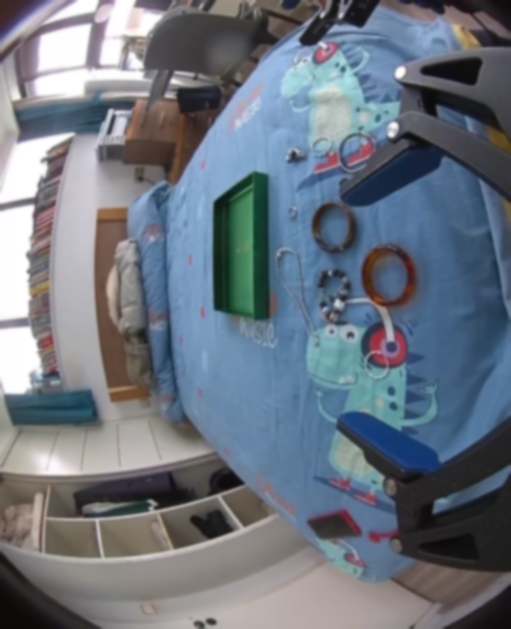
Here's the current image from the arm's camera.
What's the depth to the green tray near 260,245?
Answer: 451 mm.
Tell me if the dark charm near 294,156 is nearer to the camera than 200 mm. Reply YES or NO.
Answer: NO.
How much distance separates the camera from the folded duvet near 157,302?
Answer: 1351 mm.
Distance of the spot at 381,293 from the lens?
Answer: 286 mm.
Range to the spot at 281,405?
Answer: 472 mm.
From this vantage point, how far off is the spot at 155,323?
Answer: 1354 mm.
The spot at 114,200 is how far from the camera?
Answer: 1584 mm.
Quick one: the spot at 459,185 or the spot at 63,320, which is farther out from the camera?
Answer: The spot at 63,320.
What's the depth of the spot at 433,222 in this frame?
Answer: 214 mm.
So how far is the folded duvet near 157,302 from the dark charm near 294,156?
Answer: 1235 mm.
